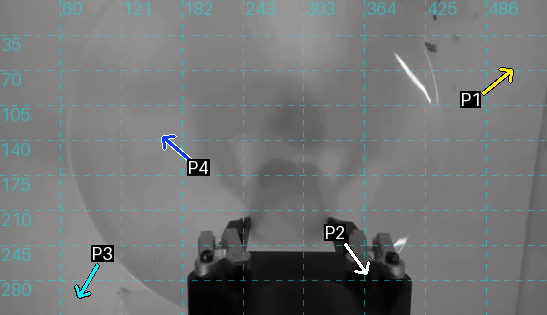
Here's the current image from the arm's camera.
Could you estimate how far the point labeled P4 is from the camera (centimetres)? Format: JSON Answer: {"result_cm": 23.5}
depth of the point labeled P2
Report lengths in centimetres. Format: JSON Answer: {"result_cm": 14.3}
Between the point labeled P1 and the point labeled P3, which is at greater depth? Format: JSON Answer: {"result": "point labeled P1"}
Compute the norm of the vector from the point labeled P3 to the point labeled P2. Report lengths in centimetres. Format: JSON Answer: {"result_cm": 23.8}
